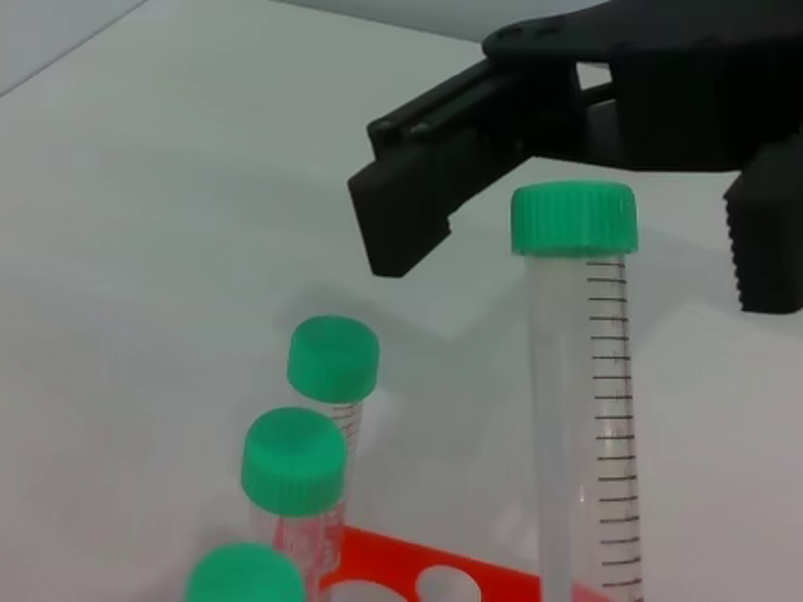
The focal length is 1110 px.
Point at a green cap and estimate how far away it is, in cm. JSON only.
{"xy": [297, 451], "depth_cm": 21.9}
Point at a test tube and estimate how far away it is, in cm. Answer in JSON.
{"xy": [333, 365], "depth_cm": 24.8}
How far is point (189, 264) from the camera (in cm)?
48.7
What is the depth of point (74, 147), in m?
0.567
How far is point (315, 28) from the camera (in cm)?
76.2
